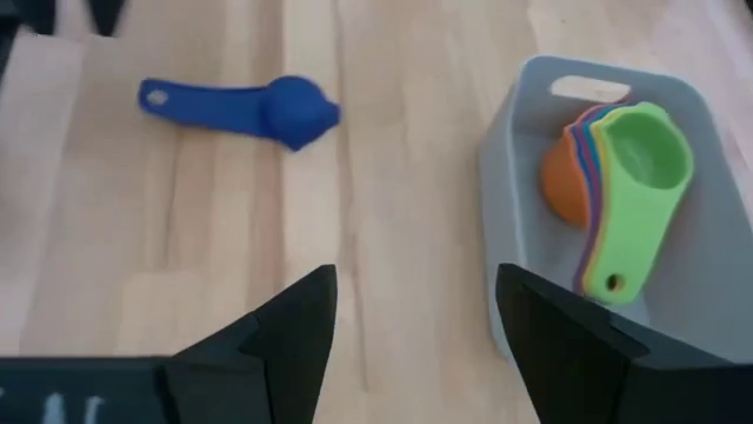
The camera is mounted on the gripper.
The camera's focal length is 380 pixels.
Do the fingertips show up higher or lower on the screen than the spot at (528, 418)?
higher
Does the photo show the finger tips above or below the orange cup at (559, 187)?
below
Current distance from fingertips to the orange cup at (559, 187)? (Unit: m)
0.206
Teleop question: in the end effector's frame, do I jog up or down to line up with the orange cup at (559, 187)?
down
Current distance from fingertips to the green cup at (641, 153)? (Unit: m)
0.221
